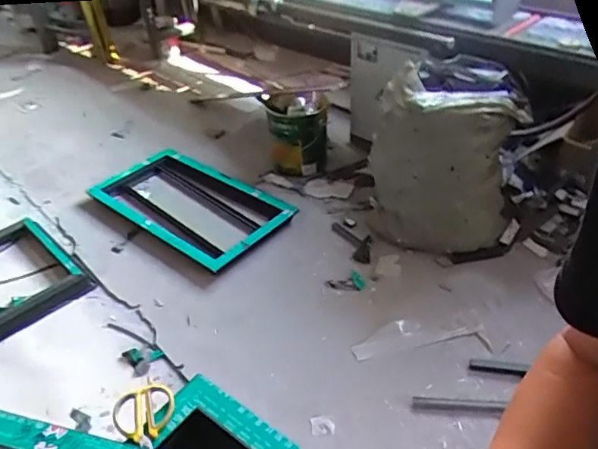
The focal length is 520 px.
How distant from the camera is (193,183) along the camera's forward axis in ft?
7.911

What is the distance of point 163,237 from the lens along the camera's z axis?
2.115 meters

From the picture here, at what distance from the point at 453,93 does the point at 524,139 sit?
0.941 meters

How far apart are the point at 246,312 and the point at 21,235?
1066 mm

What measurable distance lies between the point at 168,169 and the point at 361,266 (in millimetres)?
1073

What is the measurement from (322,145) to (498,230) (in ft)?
2.768

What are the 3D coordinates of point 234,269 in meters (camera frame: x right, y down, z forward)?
(-0.243, 0.171, 1.958)

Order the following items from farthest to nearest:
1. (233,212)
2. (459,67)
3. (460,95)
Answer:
(233,212)
(459,67)
(460,95)

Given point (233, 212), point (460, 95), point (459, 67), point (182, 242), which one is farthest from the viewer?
point (233, 212)

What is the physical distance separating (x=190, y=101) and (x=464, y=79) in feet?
5.120

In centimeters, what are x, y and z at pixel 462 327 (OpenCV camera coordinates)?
(56.2, 35.4, 177.5)

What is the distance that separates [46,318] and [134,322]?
13.27 inches

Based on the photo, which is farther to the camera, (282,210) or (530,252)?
(282,210)

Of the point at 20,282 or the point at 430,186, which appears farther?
the point at 20,282

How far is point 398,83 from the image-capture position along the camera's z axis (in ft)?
5.578

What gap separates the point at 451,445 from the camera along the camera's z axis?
1413 mm

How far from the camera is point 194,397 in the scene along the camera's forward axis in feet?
2.706

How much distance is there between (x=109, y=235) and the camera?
7.232 feet

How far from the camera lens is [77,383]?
166.7cm

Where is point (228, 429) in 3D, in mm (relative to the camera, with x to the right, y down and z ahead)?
(-106, 310, 779)

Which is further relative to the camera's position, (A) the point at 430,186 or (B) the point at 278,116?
(B) the point at 278,116

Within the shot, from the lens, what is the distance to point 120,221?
220.1 centimetres

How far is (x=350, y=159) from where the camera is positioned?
2.519 metres
